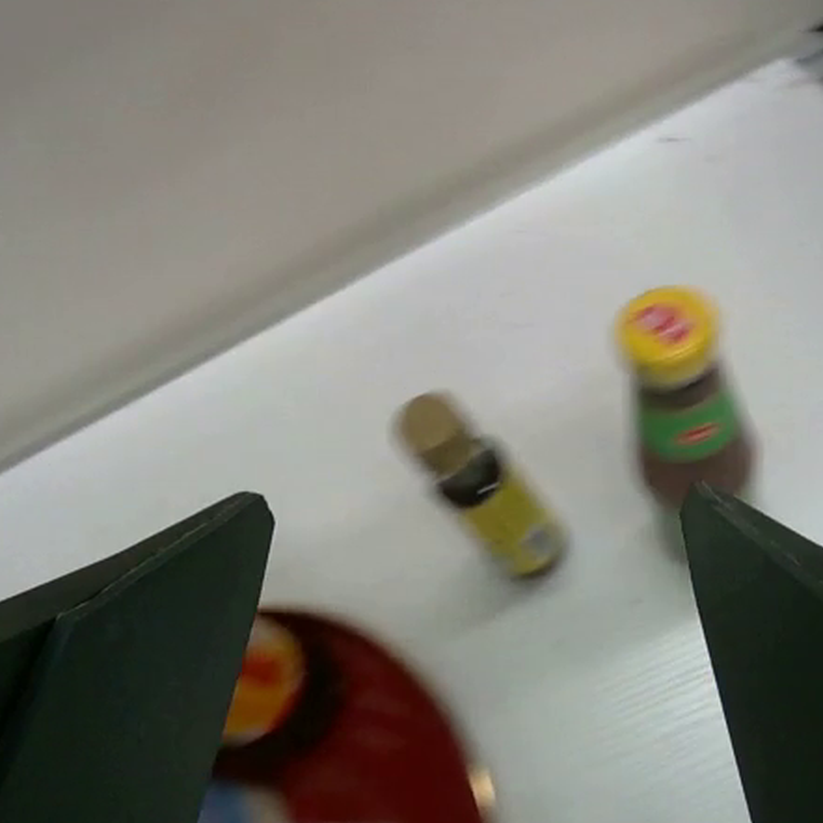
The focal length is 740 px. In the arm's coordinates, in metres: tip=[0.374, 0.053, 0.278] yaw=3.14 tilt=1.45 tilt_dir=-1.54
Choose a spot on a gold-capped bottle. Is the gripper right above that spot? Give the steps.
Gold-capped bottle: at (501, 511)
Going straight down, the gripper lands at: (670, 722)
Error right in the picture: about -0.053 m
Error up in the picture: about 0.082 m
Picture right, in the arm's axes = (cos(yaw), sin(yaw)) = (cos(3.14), sin(3.14)) = (-1.000, 0.002)
Picture up, in the arm's axes = (-sin(yaw), cos(yaw)) = (-0.002, -1.000)
Move = error right * picture right + error up * picture up = -0.053 * (-1.000, 0.002) + 0.082 * (-0.002, -1.000) = (0.053, -0.082) m
New position = tip + move = (0.374, 0.053) + (0.053, -0.082) = (0.427, -0.029) m
Length of the move = sqrt(0.053^2 + (-0.082)^2) = 0.098 m
Lined up (within 0.02 m)? 0.098 >= 0.02, so no
